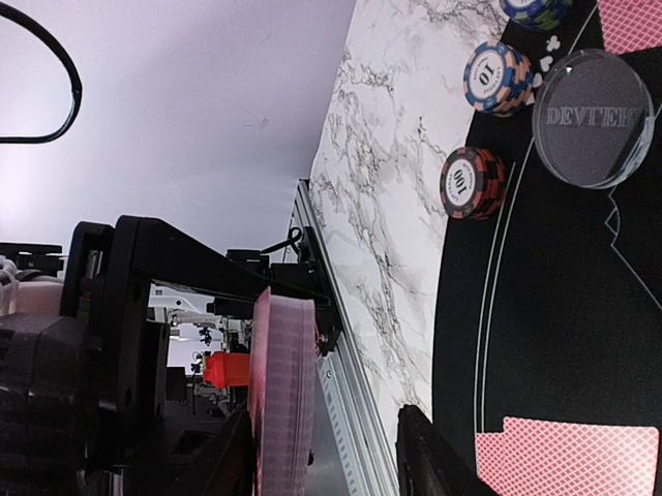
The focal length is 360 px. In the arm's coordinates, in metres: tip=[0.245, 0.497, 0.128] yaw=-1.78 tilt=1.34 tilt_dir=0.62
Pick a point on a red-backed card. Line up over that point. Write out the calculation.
Red-backed card: at (554, 459)
Spot straight below the gripper: (562, 378)
Error right in the picture ≈ -0.003 m
Error up in the picture ≈ -0.039 m
Picture right, in the arm's axes = (cos(yaw), sin(yaw)) = (cos(-1.78), sin(-1.78)) = (-0.208, -0.978)
Picture up, in the arm's axes = (-sin(yaw), cos(yaw)) = (0.978, -0.208)
Move = error right × picture right + error up × picture up = -0.003 × (-0.208, -0.978) + (-0.039) × (0.978, -0.208) = (-0.038, 0.011) m
Target = tip + move = (0.245, 0.497) + (-0.038, 0.011) = (0.207, 0.508) m
Length of the move = √((-0.038)² + 0.011²) = 0.040 m
Lined up already (within 0.02 m)? 0.040 ≥ 0.02, so no
